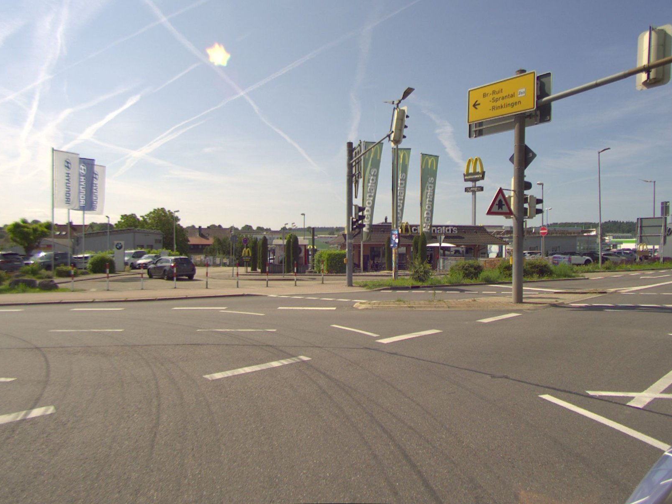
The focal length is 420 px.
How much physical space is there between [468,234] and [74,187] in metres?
33.5

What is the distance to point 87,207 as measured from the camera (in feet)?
97.2

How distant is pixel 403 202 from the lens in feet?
100

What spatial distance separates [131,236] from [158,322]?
6475cm

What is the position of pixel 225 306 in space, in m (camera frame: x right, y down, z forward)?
(-3.24, 1.54, 12.34)

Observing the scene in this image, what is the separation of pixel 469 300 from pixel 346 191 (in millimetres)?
8164

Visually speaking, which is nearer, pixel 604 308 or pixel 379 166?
pixel 604 308

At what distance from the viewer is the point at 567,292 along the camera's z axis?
561 inches

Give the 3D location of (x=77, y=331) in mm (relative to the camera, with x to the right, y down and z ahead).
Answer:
(-5226, 1542, 8562)

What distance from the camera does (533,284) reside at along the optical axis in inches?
727

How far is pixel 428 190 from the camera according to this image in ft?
108

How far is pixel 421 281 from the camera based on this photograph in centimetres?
1925

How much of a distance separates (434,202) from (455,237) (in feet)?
30.6

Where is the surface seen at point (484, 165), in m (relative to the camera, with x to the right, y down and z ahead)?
(20.21, -11.28, 56.09)

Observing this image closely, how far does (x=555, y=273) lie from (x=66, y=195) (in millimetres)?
30292

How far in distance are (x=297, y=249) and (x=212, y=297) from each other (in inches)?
631

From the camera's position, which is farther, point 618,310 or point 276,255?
point 276,255

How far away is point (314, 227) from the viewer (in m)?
33.0

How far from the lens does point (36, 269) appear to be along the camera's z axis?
25717 mm

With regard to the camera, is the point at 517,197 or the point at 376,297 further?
the point at 376,297

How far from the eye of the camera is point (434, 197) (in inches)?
1290

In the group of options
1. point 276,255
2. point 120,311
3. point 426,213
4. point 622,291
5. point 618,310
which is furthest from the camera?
point 276,255

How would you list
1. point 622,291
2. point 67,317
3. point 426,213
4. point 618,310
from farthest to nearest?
point 426,213 > point 622,291 > point 67,317 > point 618,310
